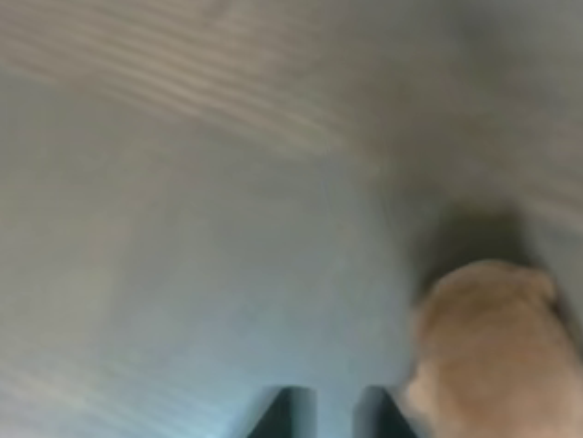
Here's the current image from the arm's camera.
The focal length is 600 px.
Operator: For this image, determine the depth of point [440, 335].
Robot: Roughly 27 cm.
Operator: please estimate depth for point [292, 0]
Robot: Roughly 38 cm.
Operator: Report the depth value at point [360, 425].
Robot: Roughly 33 cm.
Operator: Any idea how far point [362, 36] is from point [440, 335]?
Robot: Roughly 20 cm.
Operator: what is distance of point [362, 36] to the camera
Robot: Roughly 37 cm.
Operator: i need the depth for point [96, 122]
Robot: Roughly 37 cm.
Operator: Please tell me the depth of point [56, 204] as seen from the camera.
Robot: Roughly 37 cm.
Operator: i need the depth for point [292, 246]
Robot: Roughly 35 cm.
